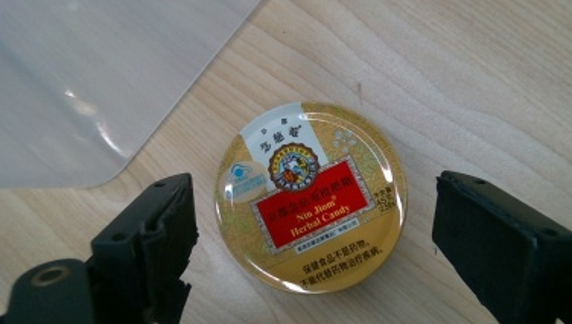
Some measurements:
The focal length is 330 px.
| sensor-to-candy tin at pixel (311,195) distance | 0.119 m. |
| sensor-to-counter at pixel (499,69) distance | 0.139 m. |
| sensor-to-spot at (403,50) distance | 0.144 m. |
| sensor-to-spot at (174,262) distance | 0.077 m. |
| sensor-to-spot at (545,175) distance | 0.133 m. |
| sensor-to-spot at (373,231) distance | 0.115 m. |
